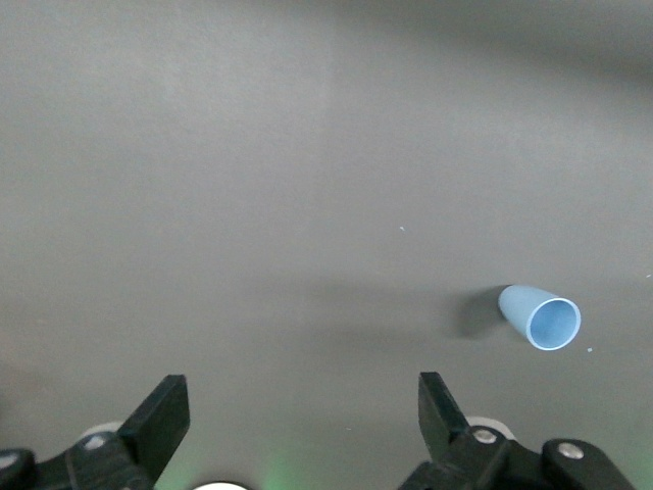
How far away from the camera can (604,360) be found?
694 millimetres

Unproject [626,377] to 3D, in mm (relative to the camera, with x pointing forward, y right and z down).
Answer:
(706, 536, 230)

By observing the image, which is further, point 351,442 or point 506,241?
point 351,442

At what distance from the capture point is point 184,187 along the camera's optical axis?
554 millimetres

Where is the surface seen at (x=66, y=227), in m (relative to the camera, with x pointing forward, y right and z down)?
(0.548, -0.367, -0.031)

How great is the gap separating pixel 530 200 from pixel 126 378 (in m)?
0.684

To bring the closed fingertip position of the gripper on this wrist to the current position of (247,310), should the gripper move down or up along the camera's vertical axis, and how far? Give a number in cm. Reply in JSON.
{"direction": "down", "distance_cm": 3.1}

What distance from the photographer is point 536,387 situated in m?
0.690

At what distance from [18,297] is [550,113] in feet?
2.703

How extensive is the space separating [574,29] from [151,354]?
2.591 feet

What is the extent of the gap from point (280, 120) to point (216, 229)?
17.8 cm

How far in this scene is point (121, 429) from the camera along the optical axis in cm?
11.6

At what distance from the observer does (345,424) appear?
2.171 feet

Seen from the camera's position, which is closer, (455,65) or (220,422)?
(455,65)

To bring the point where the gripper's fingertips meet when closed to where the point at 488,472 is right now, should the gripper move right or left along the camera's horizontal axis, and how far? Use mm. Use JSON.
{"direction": "right", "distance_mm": 47}

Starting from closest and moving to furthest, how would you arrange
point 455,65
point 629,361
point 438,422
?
point 438,422
point 455,65
point 629,361

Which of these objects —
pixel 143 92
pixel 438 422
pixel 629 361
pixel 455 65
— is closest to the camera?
pixel 438 422

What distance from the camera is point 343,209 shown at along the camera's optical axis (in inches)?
23.07

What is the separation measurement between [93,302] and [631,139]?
2.807ft

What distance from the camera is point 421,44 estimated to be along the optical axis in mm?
550

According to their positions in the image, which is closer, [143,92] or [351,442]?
[143,92]

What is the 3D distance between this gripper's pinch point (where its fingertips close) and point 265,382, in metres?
0.497

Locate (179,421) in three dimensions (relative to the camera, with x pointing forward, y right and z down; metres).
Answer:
(0.144, -0.055, 0.063)

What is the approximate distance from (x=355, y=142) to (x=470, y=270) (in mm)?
272

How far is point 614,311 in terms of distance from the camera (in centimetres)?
67.6

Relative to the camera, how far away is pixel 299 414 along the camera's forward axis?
649 mm

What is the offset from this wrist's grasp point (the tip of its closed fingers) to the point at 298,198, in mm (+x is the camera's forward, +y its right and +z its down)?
(411, -35, -136)
